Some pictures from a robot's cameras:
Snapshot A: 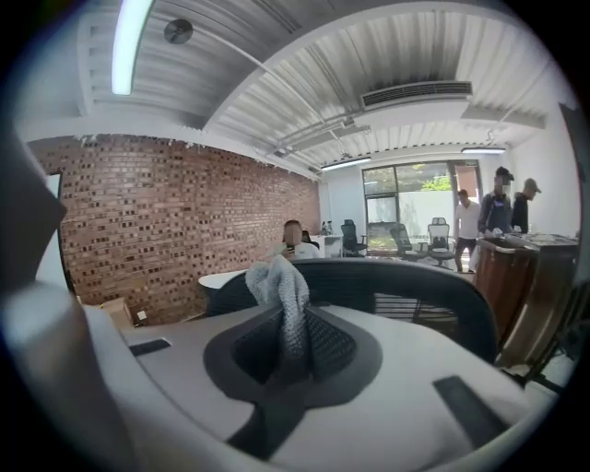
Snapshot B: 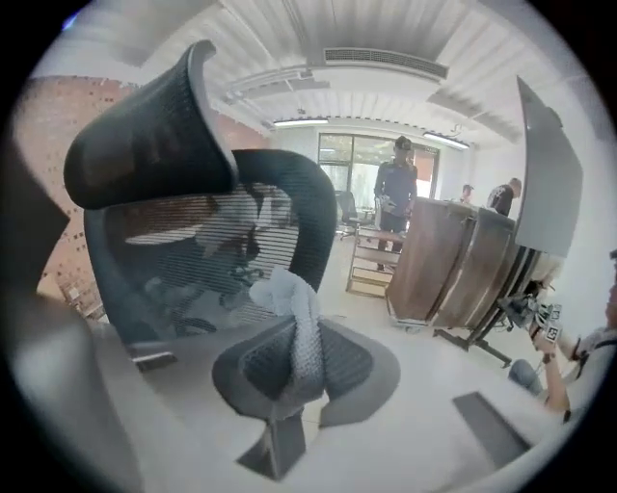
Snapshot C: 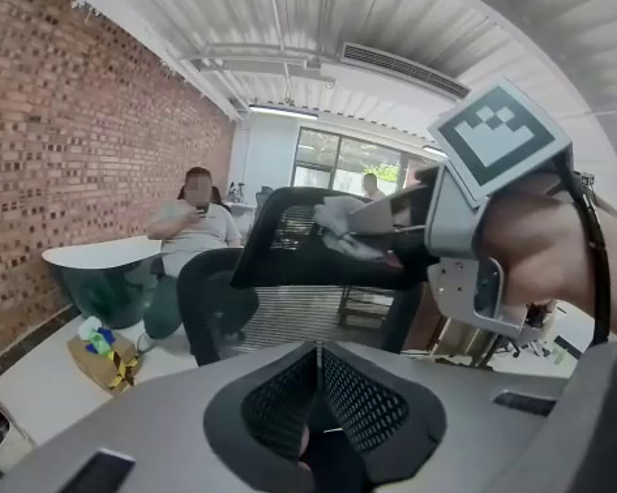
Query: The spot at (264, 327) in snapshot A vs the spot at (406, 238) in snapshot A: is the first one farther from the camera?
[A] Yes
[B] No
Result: B
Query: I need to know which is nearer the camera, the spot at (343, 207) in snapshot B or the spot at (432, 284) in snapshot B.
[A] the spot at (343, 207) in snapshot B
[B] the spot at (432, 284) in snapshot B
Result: B
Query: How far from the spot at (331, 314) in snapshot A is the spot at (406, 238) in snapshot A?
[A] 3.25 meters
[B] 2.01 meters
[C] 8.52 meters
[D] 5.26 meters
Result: A
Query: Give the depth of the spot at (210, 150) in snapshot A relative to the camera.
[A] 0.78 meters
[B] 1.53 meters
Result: B
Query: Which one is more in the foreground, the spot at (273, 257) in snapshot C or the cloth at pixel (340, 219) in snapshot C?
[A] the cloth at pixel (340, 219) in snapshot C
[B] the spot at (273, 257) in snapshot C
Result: A
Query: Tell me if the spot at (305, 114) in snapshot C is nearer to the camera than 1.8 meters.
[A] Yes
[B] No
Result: B
